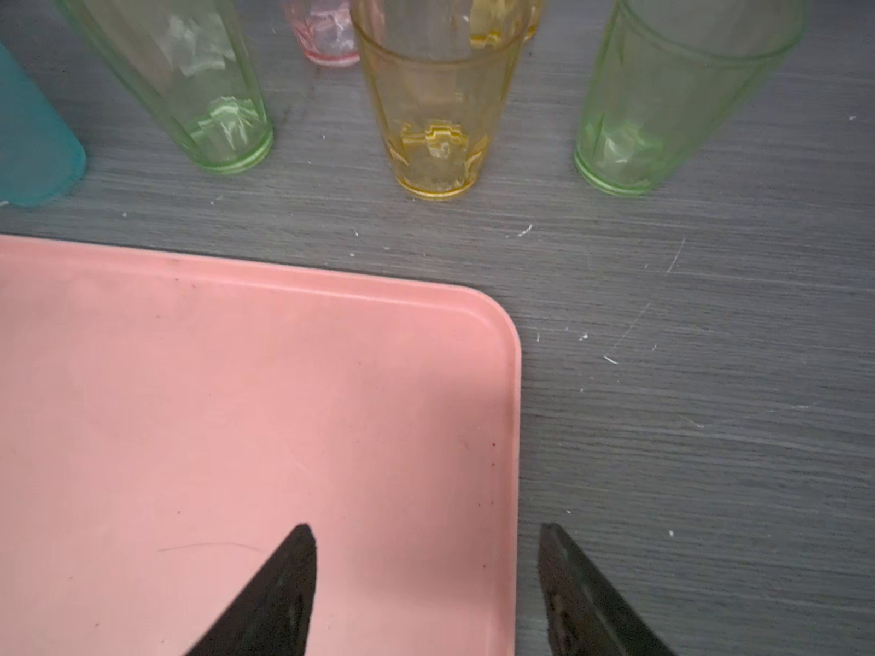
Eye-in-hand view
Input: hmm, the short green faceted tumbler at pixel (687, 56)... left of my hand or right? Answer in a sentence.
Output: The answer is right.
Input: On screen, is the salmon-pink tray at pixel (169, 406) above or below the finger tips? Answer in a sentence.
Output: The salmon-pink tray at pixel (169, 406) appears above the finger tips in the shot.
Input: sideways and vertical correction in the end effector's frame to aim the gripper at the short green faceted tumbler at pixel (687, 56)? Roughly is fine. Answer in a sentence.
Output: It's 11 cm to the right and 11 cm up in the gripper's frame.
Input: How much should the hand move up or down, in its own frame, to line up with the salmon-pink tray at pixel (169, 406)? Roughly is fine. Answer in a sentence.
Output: The up/down move of the end effector in its own frame that lines it up with the salmon-pink tray at pixel (169, 406) is 3 cm down.
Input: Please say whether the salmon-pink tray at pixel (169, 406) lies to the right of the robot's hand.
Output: No.
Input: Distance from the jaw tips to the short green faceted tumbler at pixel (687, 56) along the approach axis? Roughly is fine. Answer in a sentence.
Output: I'd say 13 cm.
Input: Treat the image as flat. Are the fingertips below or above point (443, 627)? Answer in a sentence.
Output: In the image, the fingertips are above point (443, 627).
